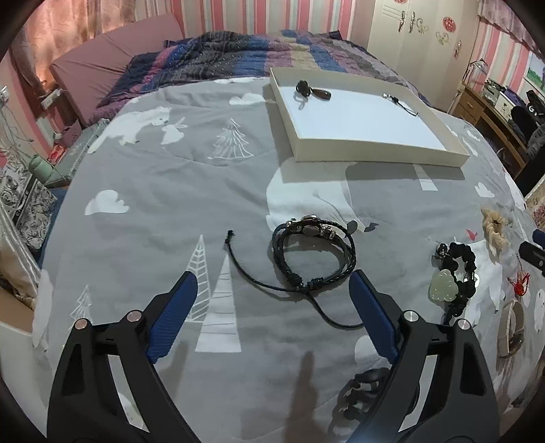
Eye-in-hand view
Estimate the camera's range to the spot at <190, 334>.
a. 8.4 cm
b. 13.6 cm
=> b
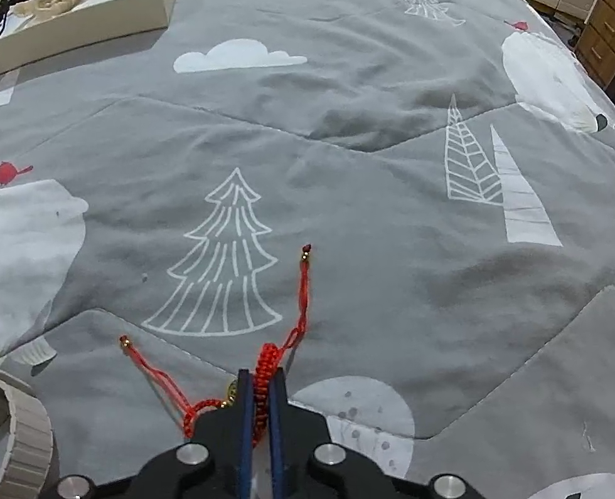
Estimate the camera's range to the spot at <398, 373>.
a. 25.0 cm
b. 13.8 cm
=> b
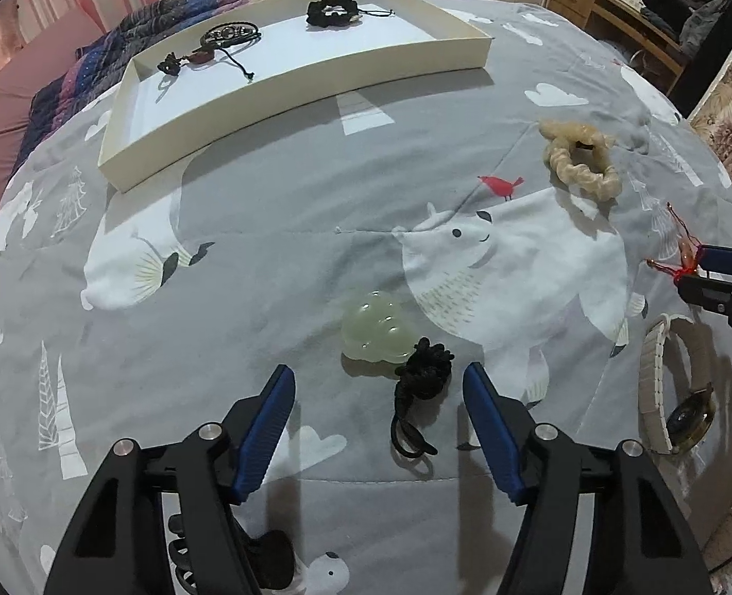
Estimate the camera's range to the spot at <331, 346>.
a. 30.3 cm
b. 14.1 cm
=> b
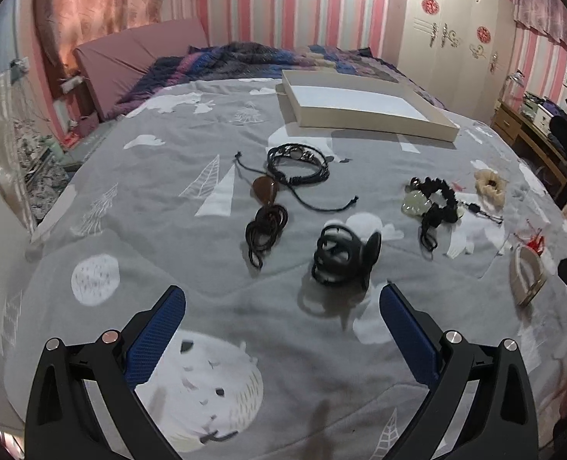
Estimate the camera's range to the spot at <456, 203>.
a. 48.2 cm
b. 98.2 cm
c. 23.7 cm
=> c
